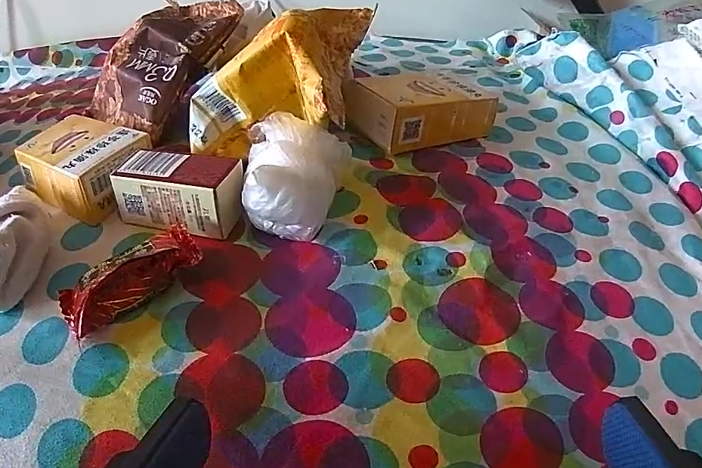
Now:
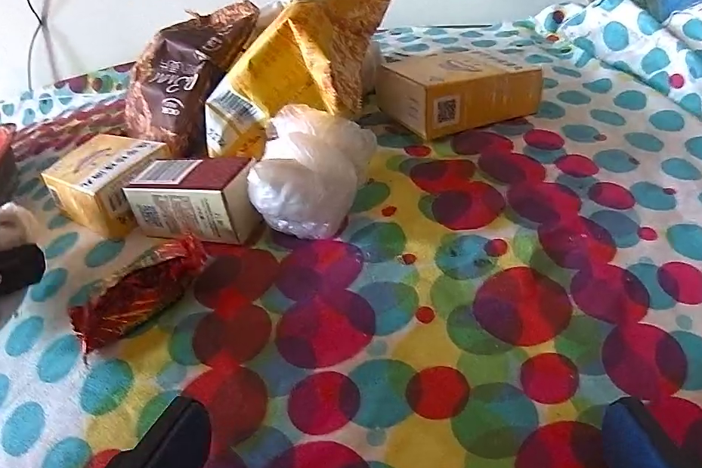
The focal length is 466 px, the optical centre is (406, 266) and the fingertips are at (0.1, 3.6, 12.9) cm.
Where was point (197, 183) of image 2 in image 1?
[188, 178]
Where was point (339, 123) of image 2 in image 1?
[320, 134]
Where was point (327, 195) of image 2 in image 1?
[312, 201]
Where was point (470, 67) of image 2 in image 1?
[435, 91]
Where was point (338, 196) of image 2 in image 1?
[320, 203]
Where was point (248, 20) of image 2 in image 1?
[232, 19]
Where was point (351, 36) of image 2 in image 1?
[335, 52]
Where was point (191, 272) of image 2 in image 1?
[184, 264]
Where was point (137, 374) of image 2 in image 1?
[132, 358]
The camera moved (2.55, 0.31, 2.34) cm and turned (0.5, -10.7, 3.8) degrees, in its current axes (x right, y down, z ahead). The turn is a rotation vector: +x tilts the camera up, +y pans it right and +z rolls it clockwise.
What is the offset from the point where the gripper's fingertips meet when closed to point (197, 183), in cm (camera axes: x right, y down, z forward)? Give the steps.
Match in image 1: (188, 178)
Lens distortion: significant, but it mostly cancels in the depth
Corrected for the turn = (188, 178) rotated by (-0.5, 10.7, -3.8) degrees = (282, 199)
Disparity in x = 282 - 197 = 85 px
Pixels from centre = 282 - 406 = -124 px
Depth = (focal length * move right - pixels from centre * move ahead) / disparity = (466 * 2.55 - (-124) * 2.34) / 85 = (1188.3 - (-290.16)) / 85 = 1478.46 / 85 = 17.4 cm
Right of the camera: about -8.5 cm
Down from the camera: about -3.4 cm
From the fingertips = (right, down, depth) - fingertips = (-8.5, -3.4, 17.4) - (0.1, 3.6, 12.9) = (-8.6, -7.0, 4.5) cm
Would closing now pinch that exact spot? no
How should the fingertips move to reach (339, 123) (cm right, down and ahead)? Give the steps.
Match in image 1: (320, 134)
Lens distortion: small
Corrected for the turn = (320, 134) rotated by (-0.5, 10.7, -3.8) degrees = (400, 144)
Disparity in x = 400 - 339 = 61 px
Pixels from centre = 400 - 406 = -6 px
Depth = (focal length * move right - pixels from centre * move ahead) / disparity = (466 * 2.55 - (-6) * 2.34) / 61 = (1188.3 - (-14.04)) / 61 = 1202.34 / 61 = 19.7 cm
Right of the camera: about -2.9 cm
Down from the camera: about -6.3 cm
From the fingertips = (right, down, depth) - fingertips = (-2.9, -6.3, 19.7) - (0.1, 3.6, 12.9) = (-3.0, -9.9, 6.8) cm
Would closing now pinch that exact spot? no
